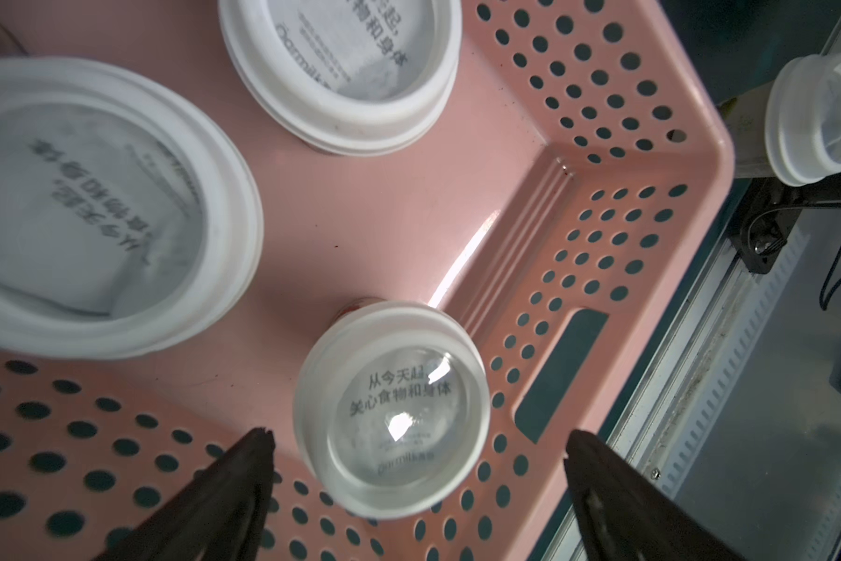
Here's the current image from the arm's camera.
Which side of the yogurt cup located at (122, 220), right or left, should a spoon go if it must sit between the yogurt cup located at (122, 220) and the lid located at (390, 412) in the picture?
Options: right | left
right
If this photo were flipped horizontally, which side of the yogurt cup located at (122, 220) would the lid located at (390, 412) appear on, left or right?
Options: left | right
left
If pixels are streamed from the bottom row upward, does the lid located at (390, 412) arrive before the yogurt cup located at (122, 220)?
Options: no | yes
yes
